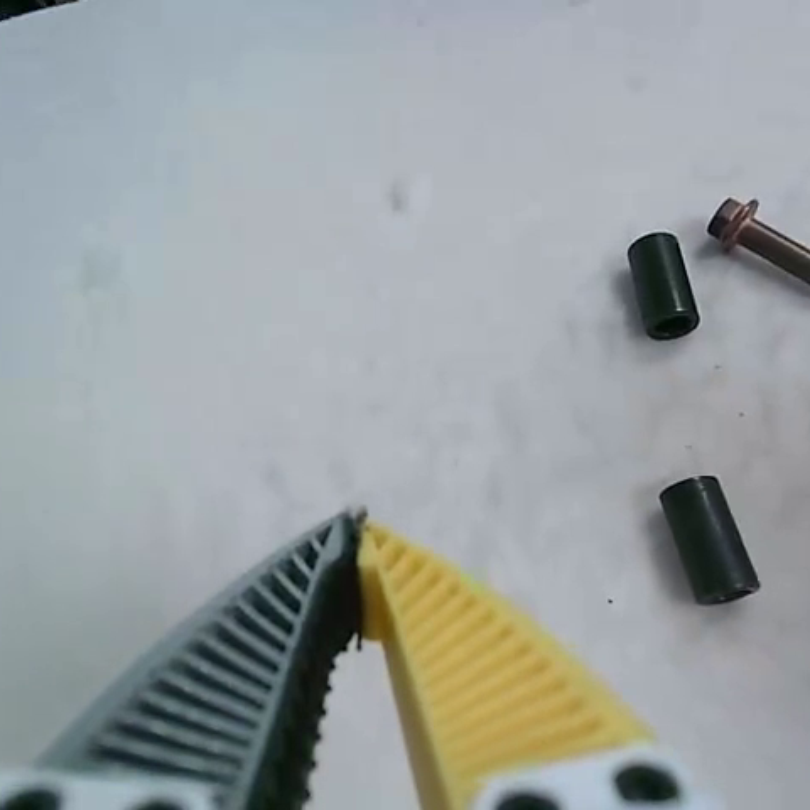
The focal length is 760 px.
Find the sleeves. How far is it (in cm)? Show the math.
Position in the image: (664, 286)
Opposite edges: (647, 235), (675, 338)
Size in pixels = sqrt((675 - 647)^2 + (338 - 235)^2) = 107 px
True size ≈ 3.8 cm
Depth = focal length * true size / size in pixels = 760 * 3.8 / 107 = 27.0 cm
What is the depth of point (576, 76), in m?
0.354
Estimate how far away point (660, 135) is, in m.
0.323
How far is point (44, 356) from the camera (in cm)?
33.6
